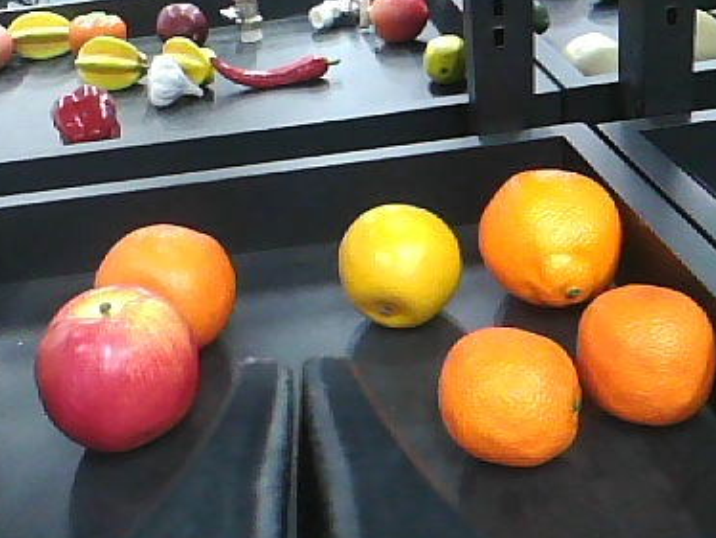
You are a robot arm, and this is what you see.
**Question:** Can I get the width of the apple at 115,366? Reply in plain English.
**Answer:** Probably around 93 mm.

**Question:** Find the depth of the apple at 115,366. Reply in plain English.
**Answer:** It's 529 mm away.

